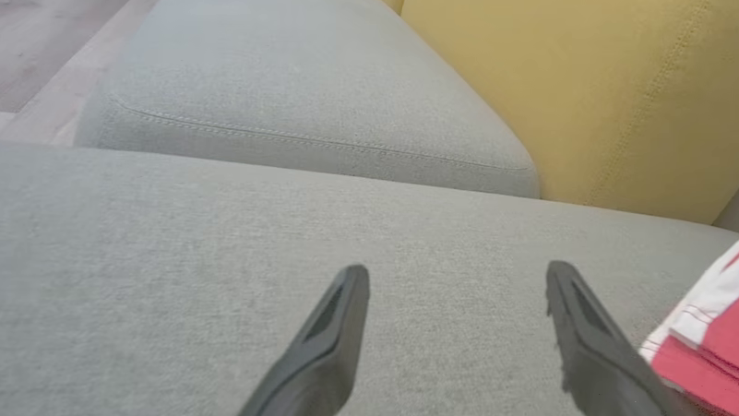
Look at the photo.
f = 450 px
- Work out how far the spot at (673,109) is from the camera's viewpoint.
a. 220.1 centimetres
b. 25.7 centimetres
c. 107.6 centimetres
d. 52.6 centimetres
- d. 52.6 centimetres
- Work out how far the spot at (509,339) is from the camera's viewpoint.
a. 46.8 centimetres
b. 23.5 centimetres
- b. 23.5 centimetres
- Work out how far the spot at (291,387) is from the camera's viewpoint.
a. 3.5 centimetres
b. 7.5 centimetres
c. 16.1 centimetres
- b. 7.5 centimetres
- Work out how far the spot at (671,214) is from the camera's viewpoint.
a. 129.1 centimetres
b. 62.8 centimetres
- b. 62.8 centimetres
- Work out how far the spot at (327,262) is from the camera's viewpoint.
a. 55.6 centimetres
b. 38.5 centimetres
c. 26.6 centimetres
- c. 26.6 centimetres
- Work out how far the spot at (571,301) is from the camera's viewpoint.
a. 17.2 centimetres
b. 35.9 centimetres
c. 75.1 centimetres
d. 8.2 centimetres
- d. 8.2 centimetres
